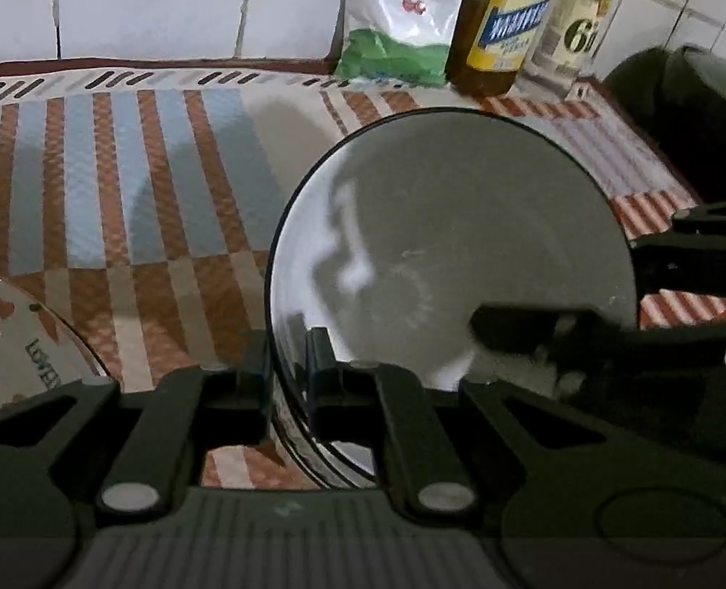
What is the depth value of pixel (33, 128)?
about 29.9 centimetres
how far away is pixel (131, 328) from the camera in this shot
about 24.8 centimetres
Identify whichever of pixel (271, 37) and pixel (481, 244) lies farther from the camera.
pixel (271, 37)
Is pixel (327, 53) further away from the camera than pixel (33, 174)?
yep
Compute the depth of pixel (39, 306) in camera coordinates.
about 18.6 centimetres
